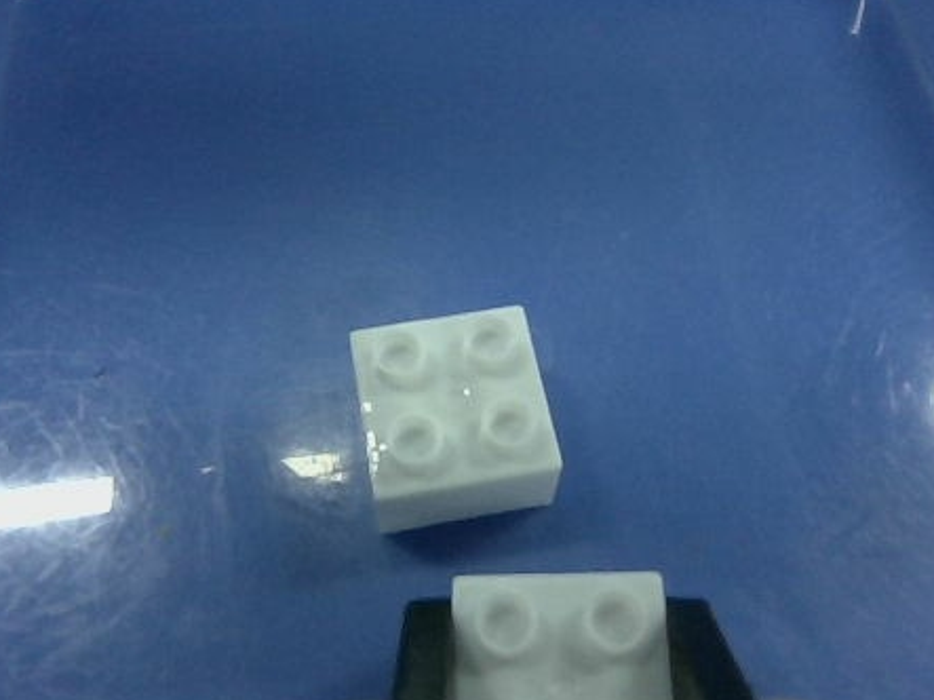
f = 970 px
From the image, the width of the loose block at (456,416) is estimated at 1.2 inches.
The distance between the lens and the held block at (563,686) is 5.5 inches.
The loose block at (456,416) lies at roughly 6.5 inches from the camera.
